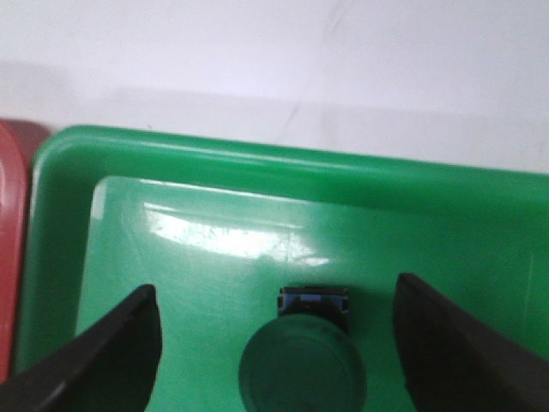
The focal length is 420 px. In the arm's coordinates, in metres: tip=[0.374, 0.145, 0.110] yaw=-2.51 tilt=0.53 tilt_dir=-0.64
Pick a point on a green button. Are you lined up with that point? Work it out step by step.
Green button: pixel (302, 365)
Going straight down, the gripper lands at: (306, 293)
Offset right in the image ≈ 0.003 m
Offset up in the image ≈ -0.016 m
Image right, in the arm's axes = (cos(yaw), sin(yaw)) = (cos(-2.51), sin(-2.51)) = (-0.807, -0.590)
Image up, in the arm's axes = (-sin(yaw), cos(yaw)) = (0.590, -0.807)
Move = offset right × image right + offset up × image up = 0.003 × (-0.807, -0.590) + (-0.016) × (0.590, -0.807) = (-0.012, 0.011) m
Target = tip + move = (0.374, 0.145) + (-0.012, 0.011) = (0.362, 0.156) m
Length of the move = √((-0.012)² + 0.011²) = 0.016 m
Lined up (within 0.02 m)? 0.016 < 0.02, so yes
